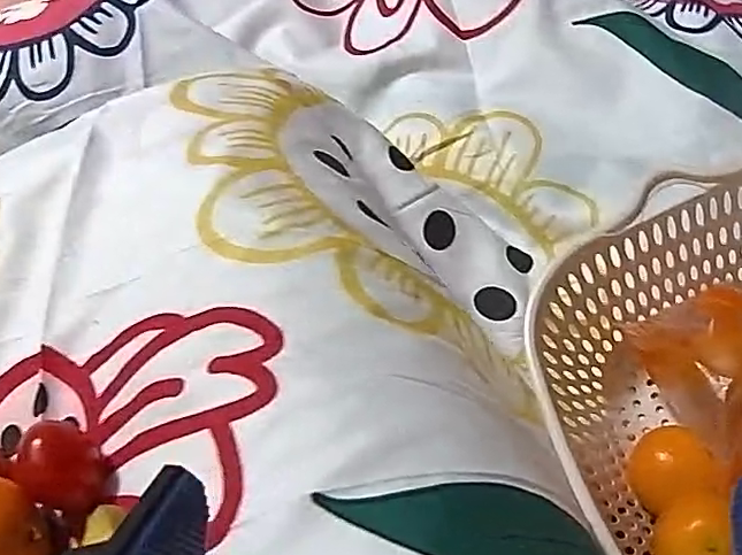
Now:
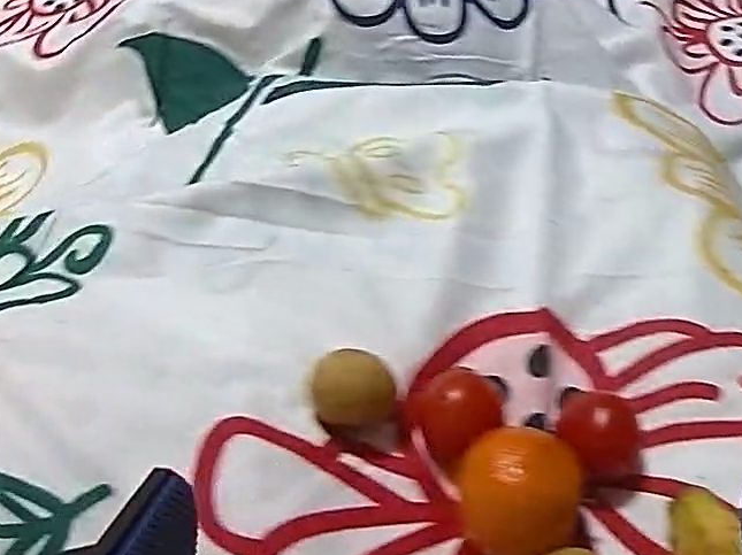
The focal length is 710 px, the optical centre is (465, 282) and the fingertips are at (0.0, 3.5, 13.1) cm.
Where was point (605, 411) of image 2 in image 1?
[42, 443]
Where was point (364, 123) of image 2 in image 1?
out of view
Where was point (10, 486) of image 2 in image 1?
out of view
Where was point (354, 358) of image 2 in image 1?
out of view
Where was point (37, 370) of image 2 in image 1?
out of view
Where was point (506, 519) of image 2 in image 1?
out of view
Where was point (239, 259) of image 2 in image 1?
out of view
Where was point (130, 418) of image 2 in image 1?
out of view
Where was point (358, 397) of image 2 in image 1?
out of view
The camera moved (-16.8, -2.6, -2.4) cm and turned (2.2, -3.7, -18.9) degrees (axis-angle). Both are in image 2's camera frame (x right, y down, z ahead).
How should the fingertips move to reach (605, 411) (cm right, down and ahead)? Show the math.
Match in image 1: (42, 443)
Lens distortion: too large to triangulate
Depth by eye ≈ 21.0 cm
Right of the camera ≈ 4.3 cm
Down from the camera ≈ 3.9 cm
Offset = (right, down, depth) - fingertips = (4.3, 3.9, 21.0) - (0.0, 3.5, 13.1) = (4.3, 0.4, 7.9) cm
Between the fingers? no
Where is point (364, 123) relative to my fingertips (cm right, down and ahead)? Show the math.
Match in image 1: out of view, so can't triangulate
Depth by eye ≈ 32.0 cm
Right of the camera ≈ -4.7 cm
Down from the camera ≈ -7.4 cm
Offset = (right, down, depth) - fingertips = (-4.7, -7.4, 32.0) - (0.0, 3.5, 13.1) = (-4.7, -10.9, 18.9) cm
Between the fingers? no
